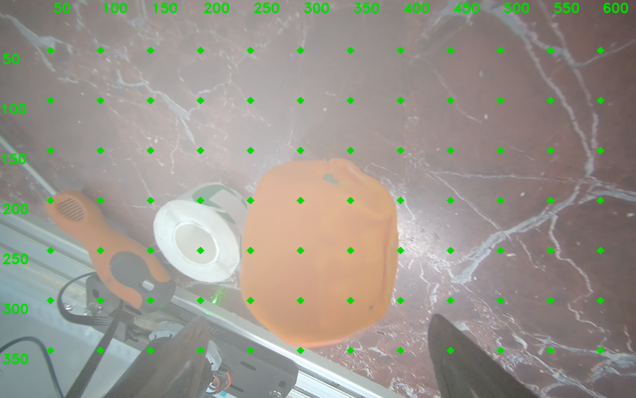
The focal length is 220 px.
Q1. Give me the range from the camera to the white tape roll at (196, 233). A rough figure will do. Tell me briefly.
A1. 0.13 m.

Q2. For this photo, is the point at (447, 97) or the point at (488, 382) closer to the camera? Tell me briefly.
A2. The point at (488, 382), it seems.

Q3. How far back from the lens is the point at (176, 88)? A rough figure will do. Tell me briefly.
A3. It's 0.12 m away.

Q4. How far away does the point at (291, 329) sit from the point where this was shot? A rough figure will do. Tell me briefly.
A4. Roughly 0.08 m.

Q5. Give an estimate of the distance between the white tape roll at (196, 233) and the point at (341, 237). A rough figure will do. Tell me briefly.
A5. 0.10 m

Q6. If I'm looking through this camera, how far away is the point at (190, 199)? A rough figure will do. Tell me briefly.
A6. Roughly 0.12 m from the viewpoint.

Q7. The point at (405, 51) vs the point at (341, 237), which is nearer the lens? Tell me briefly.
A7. That would be the point at (341, 237).

